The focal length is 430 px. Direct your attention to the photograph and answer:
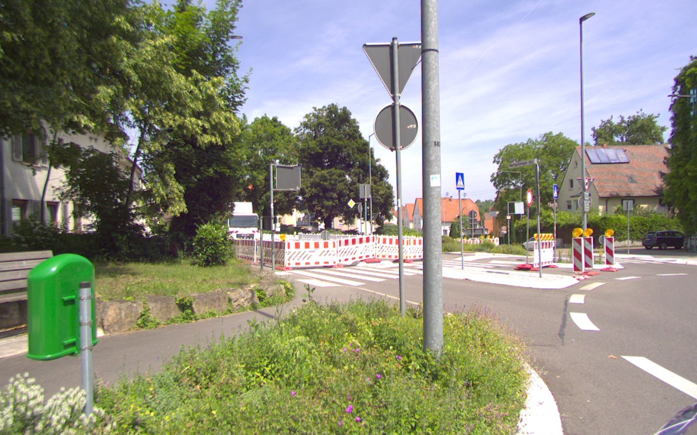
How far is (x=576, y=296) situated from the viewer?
31.4 feet

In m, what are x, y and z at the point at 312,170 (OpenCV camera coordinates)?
(-3.38, -4.19, 39.40)

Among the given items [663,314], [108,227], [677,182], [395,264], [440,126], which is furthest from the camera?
[677,182]

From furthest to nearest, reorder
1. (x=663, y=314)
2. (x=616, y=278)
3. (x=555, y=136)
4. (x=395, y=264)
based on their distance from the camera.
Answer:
(x=555, y=136) → (x=395, y=264) → (x=616, y=278) → (x=663, y=314)

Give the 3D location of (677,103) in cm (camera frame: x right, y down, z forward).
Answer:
(2367, -793, 3307)

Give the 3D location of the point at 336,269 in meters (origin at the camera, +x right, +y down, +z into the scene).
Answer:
(-0.46, 1.89, 16.35)

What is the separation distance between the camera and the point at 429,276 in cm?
1384

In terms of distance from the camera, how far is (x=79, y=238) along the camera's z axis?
37.8 feet

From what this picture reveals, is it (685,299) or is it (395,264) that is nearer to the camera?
(685,299)

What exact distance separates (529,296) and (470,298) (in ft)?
4.34

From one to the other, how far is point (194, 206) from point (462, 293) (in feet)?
24.8

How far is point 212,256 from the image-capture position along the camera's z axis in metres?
11.0

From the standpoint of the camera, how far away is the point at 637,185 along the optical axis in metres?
53.1

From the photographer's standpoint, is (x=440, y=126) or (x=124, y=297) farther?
(x=124, y=297)

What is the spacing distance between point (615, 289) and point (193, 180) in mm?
11110

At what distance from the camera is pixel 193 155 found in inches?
462

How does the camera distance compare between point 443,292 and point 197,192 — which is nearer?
point 443,292

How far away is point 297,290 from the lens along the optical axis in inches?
356

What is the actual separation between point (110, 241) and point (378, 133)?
370 inches

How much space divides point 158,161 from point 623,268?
1678cm

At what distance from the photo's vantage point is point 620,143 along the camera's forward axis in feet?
219

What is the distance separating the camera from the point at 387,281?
40.4 feet

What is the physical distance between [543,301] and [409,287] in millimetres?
3187
